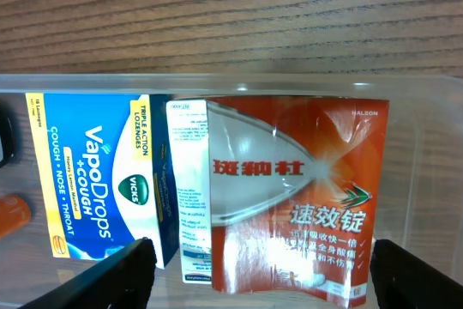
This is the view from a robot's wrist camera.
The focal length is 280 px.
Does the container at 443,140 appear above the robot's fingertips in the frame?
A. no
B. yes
B
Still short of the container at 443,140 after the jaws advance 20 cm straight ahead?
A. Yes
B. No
B
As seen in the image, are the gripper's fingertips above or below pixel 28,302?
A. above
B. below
A
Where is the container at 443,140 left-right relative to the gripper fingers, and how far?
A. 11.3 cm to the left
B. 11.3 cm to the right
B
